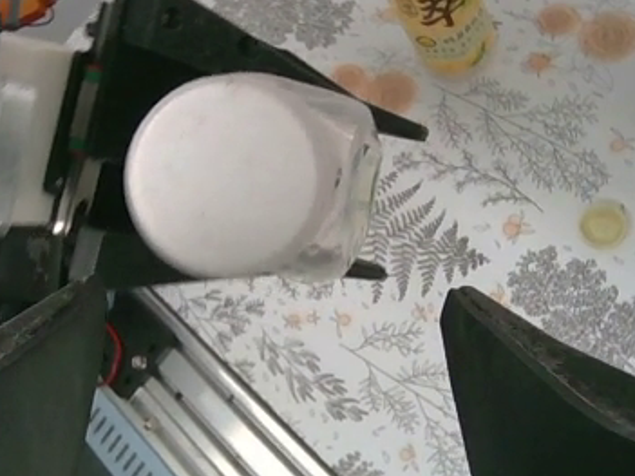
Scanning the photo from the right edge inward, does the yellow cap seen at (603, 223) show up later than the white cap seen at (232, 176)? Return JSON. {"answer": "no"}
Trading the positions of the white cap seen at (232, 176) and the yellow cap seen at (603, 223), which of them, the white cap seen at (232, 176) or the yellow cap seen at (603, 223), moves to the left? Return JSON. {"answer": "the yellow cap"}
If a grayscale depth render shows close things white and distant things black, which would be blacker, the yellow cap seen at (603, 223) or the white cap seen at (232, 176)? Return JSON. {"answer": "the yellow cap"}
